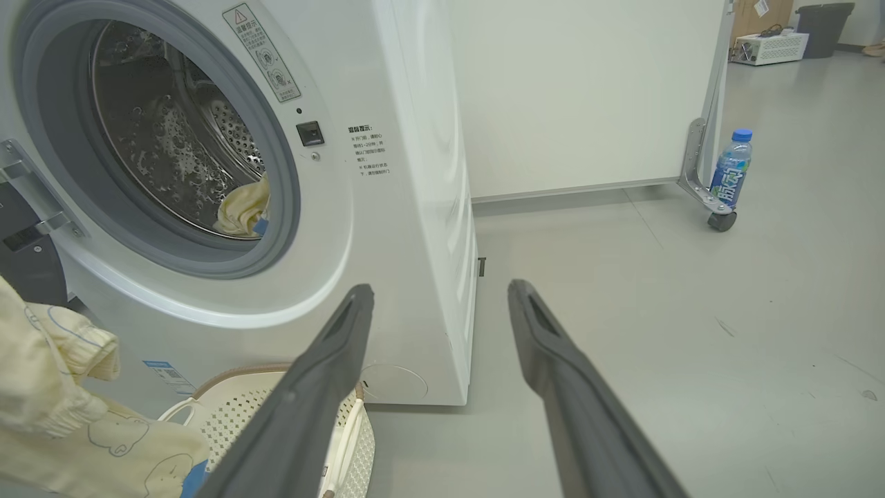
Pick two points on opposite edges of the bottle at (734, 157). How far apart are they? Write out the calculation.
Actual span ~ 17.8 cm
Edge pixels: (721, 201), (744, 129)
Apparent span = sqrt((744 - 721)**2 + (201 - 129)**2) = 76 px
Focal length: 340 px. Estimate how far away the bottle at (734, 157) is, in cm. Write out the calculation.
Depth = focal length * actual span / apparent span = 340 * 17.8 / 76 = 79.6 cm
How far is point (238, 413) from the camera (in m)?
0.560
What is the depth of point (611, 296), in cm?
73.5
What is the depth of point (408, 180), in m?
0.330
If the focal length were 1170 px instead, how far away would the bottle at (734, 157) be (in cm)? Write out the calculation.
Depth = focal length * actual span / apparent span = 1170 * 17.8 / 76 = 274.0 cm
